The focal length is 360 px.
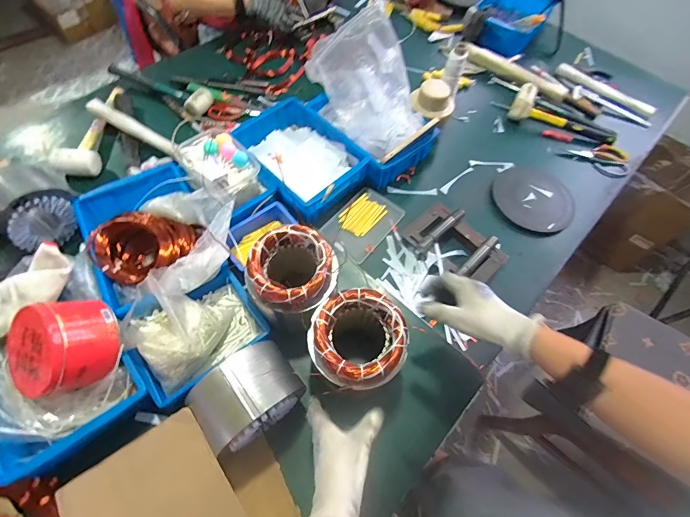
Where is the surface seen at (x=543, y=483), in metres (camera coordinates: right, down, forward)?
(0.702, 0.797, 1.272)

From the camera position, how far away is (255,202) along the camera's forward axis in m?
0.739

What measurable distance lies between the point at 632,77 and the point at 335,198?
1091 millimetres

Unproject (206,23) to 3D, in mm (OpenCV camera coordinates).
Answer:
(-500, -852, 1302)

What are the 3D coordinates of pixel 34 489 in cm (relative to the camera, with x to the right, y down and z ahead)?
(-46.4, 34.5, 53.8)

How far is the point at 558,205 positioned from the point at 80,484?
106.7cm

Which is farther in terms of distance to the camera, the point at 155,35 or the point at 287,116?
the point at 155,35

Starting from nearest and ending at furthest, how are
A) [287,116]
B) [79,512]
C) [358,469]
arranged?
[358,469] < [79,512] < [287,116]

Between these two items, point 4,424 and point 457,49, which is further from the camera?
point 457,49

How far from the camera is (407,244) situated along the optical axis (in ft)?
2.588

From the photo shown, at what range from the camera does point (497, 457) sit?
4.351 ft

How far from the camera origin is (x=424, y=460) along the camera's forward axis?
1.942 ft

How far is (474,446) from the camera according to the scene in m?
1.345

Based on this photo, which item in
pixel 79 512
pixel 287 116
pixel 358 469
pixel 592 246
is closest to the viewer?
pixel 358 469

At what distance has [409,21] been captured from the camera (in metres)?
1.271

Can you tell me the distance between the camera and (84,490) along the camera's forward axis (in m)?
0.475

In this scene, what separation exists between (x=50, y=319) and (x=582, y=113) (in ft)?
4.486

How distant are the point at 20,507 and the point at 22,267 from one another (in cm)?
36.2

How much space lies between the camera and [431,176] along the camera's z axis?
3.321ft

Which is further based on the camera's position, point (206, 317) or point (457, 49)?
point (457, 49)

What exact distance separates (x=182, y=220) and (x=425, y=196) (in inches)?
21.14

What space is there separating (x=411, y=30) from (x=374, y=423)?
130.8 centimetres

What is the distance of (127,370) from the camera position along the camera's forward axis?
56.0 centimetres
